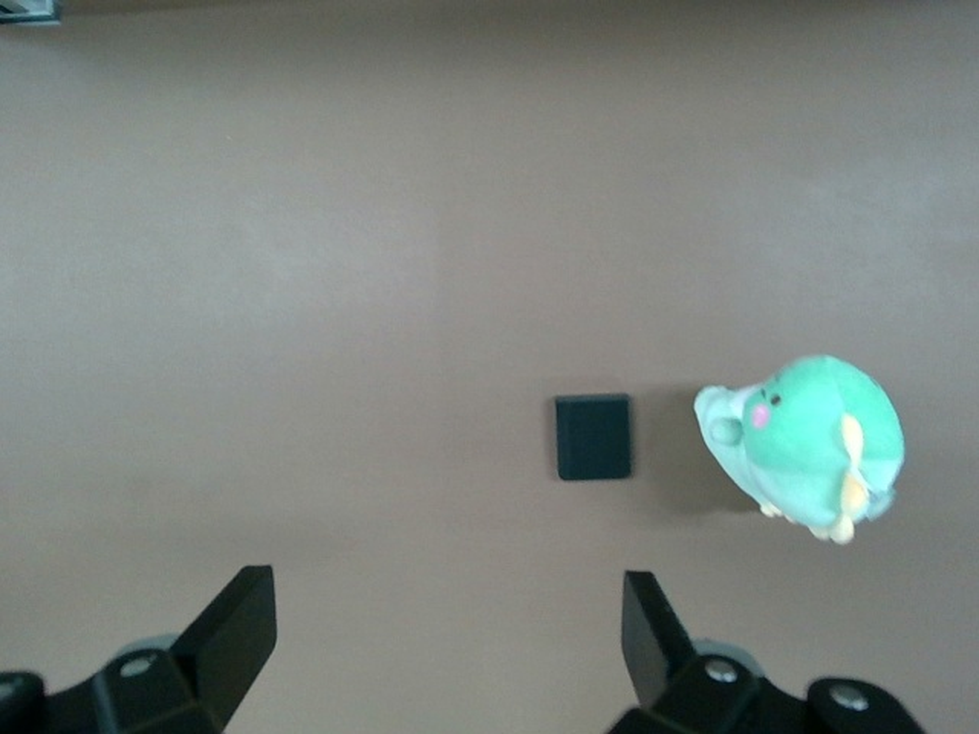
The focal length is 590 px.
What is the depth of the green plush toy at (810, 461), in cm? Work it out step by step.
Physical size ≈ 12.7 cm
Edges: (783, 369), (834, 541)
Size in the image = √((834 - 783)² + (541 - 369)²) = 179 px
Depth = focal length × physical size / size in the image = 590 × 12.7 / 179 = 41.9 cm
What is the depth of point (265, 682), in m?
0.65
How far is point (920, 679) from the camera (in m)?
0.58
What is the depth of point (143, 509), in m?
0.64
